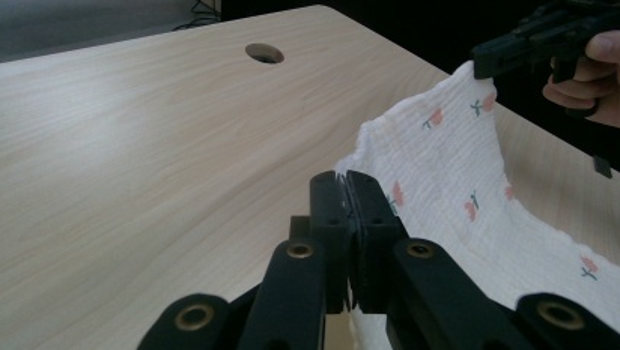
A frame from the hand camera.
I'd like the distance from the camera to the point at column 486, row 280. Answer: Around 251 mm
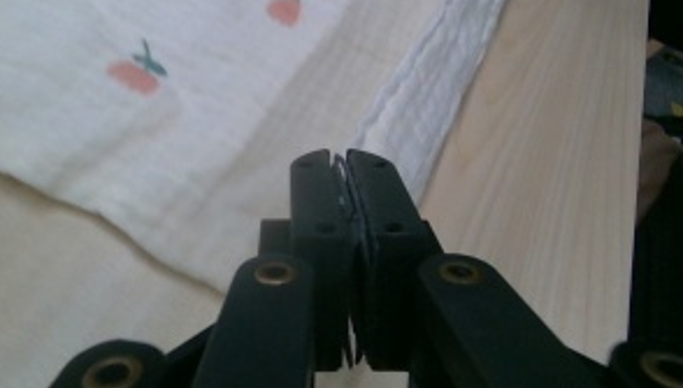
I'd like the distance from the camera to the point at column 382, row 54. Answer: Around 215 mm
